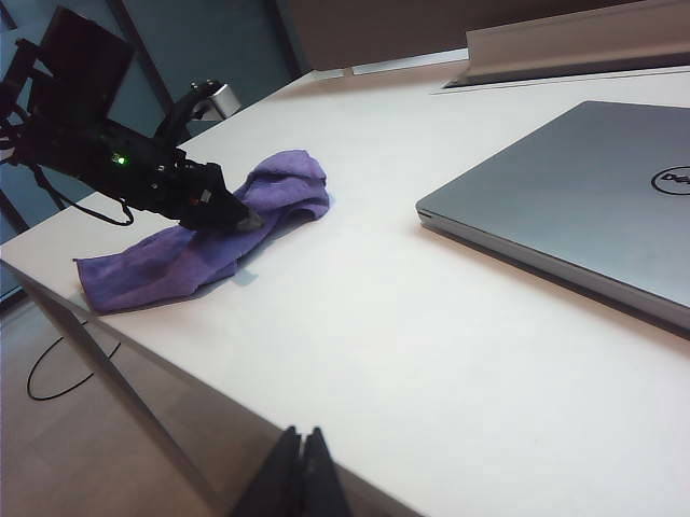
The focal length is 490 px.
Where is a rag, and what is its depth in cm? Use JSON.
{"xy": [163, 263], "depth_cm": 50.1}
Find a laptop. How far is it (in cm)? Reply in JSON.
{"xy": [582, 206], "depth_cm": 34.6}
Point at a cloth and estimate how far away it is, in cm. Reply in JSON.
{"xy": [221, 250], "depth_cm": 46.6}
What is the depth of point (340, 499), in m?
0.077
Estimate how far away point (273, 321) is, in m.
0.382
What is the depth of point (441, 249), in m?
0.393
